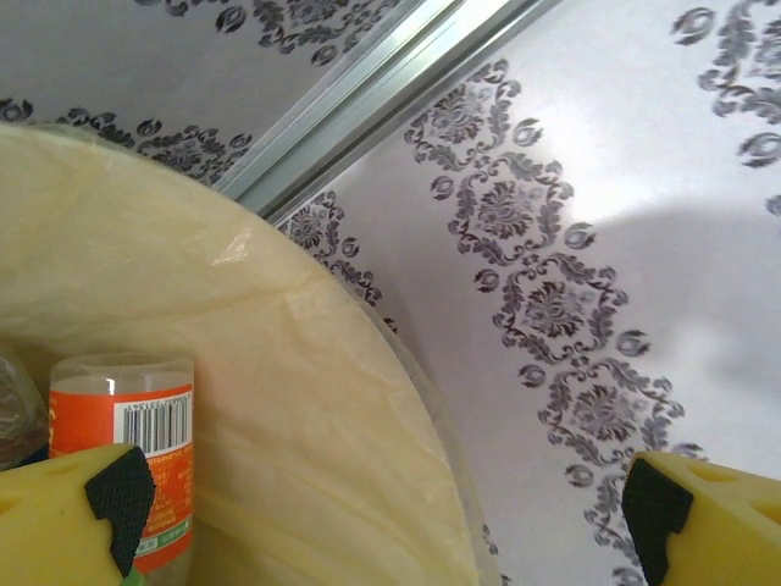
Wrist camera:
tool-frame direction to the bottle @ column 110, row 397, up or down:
down
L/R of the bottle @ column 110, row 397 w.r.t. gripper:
left
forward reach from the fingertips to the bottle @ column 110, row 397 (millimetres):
86
